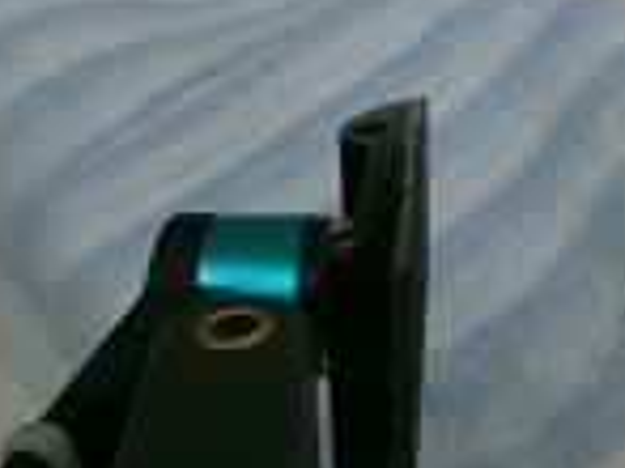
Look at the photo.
does pixel (601,2) exceed 30 centimeters in distance from the camera -> No
How far is pixel (87,189) from where the picture was taken? I need it in cm. -> 19.8 centimeters
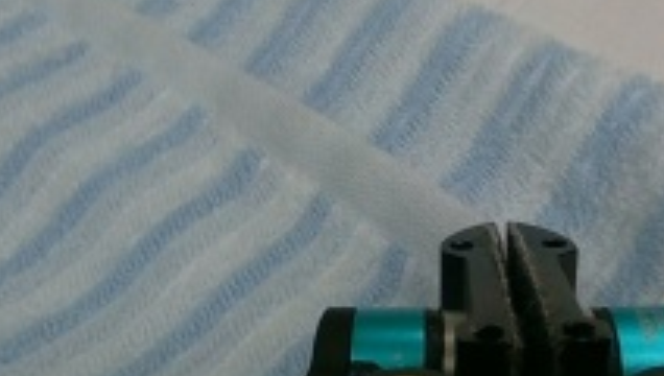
does pixel (496,195) exceed 20 centimeters in distance from the camera -> No
How far is pixel (527,67) from where the picture was taken? I need it in cm. -> 12.3 centimeters
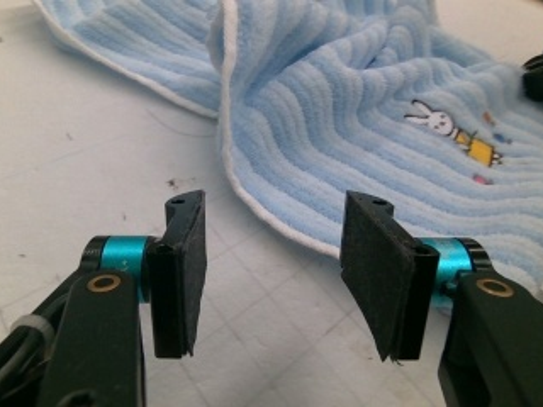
does pixel (494,233) exceed 34 centimeters in distance from the camera -> No
How far is pixel (399,144) from where the picture was taken? I need it in cm. -> 21.0 centimeters
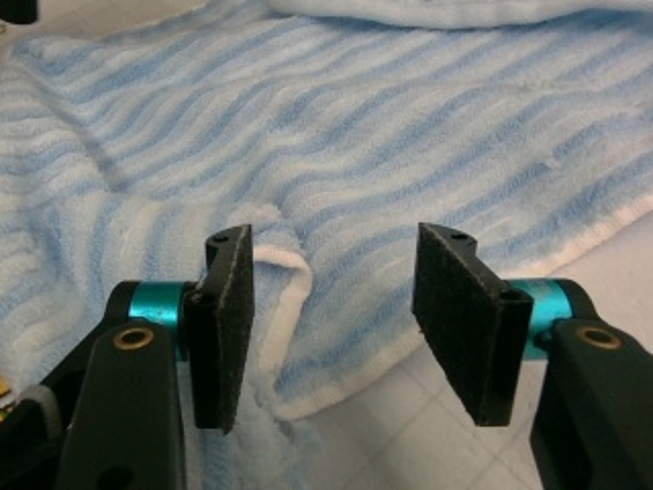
does pixel (382,256) exceed 26 centimeters in distance from the camera -> No
How far is pixel (517,205) from where the picture was taken? I need it in cm. -> 15.7 centimeters
